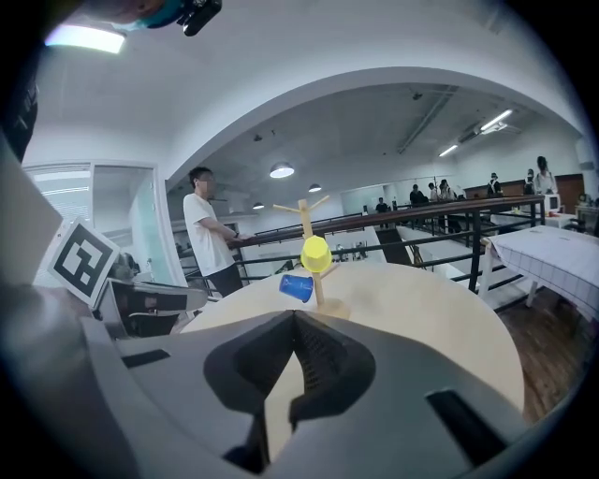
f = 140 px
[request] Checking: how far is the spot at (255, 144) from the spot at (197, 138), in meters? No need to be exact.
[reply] My estimate is 2.29 m.
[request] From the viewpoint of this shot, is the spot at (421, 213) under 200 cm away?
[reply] Yes.
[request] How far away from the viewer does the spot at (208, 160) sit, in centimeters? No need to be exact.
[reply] Looks like 317 cm.
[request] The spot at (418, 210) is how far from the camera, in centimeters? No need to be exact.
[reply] 77 cm from the camera.
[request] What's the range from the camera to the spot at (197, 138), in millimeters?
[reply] I'd say 1275 mm.
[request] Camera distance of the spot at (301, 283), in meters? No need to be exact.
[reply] That's 0.35 m.
